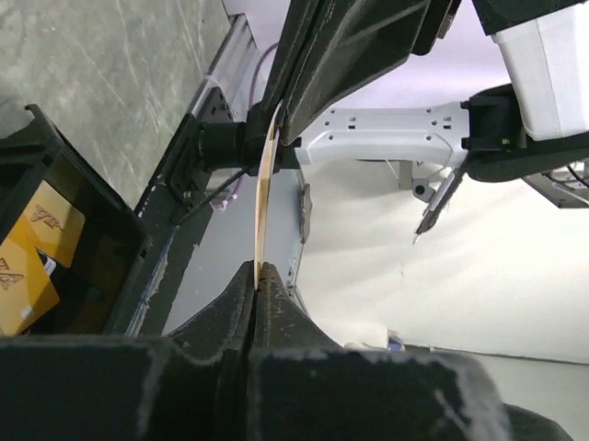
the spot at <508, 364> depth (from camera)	2.53 m
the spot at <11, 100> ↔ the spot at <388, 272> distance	1.59 m
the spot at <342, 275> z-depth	1.80 m
